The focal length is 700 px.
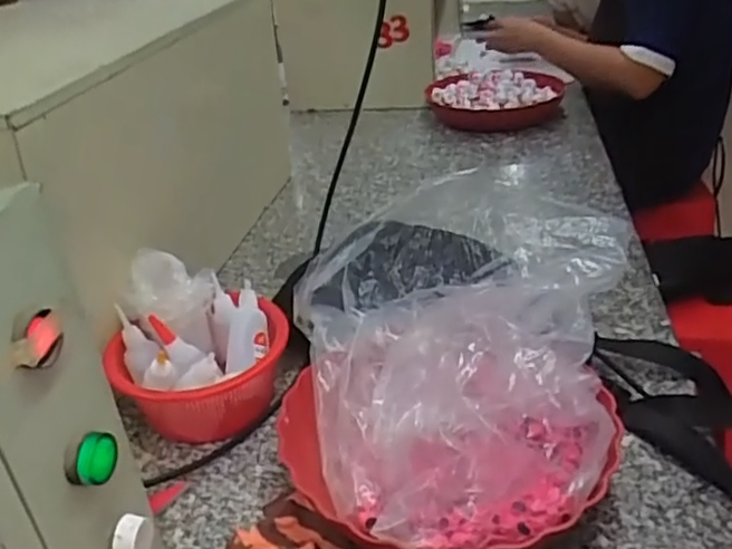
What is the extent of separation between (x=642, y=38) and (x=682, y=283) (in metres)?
0.46

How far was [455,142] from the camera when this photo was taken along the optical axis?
1.15m

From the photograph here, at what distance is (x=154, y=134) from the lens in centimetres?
123.1

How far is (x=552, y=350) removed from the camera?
502mm

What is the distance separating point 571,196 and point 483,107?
299mm

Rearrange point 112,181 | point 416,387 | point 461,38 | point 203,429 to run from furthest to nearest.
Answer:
point 461,38
point 112,181
point 203,429
point 416,387

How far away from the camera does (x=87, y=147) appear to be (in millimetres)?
1250

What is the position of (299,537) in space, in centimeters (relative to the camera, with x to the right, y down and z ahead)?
(-4.7, 18.4, 49.1)

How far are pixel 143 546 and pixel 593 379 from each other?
1.031 ft

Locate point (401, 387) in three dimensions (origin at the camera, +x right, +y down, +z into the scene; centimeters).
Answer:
(2.6, 8.5, 52.5)

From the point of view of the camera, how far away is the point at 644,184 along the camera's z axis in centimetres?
143.8

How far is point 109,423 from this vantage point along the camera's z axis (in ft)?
1.31

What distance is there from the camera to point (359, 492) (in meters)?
0.49

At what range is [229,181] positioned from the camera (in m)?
1.43

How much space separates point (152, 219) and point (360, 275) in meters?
0.93

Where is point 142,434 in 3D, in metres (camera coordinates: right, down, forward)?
(-0.193, 0.138, 0.604)

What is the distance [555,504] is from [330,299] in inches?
10.50

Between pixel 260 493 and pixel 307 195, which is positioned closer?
pixel 260 493

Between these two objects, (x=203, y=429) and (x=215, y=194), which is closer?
(x=203, y=429)

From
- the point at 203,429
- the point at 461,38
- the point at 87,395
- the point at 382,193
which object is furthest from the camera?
the point at 461,38

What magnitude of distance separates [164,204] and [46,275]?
1.14m

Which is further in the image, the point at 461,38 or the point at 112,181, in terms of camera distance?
the point at 461,38

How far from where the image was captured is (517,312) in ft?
1.75
